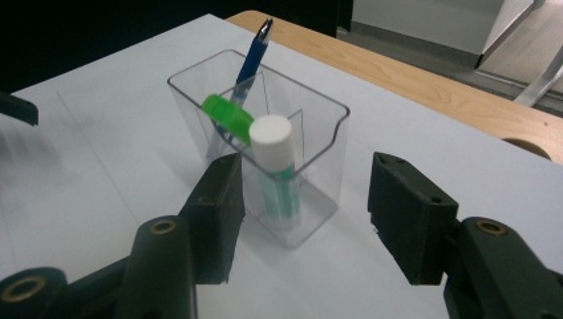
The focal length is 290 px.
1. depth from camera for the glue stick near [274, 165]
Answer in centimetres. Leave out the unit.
16
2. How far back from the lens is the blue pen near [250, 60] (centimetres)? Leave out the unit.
21
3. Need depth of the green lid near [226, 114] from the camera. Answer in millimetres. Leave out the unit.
163
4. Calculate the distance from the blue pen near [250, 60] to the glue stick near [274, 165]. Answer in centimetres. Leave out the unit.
9
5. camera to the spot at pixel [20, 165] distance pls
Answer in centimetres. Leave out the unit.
32
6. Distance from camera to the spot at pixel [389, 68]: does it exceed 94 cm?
no
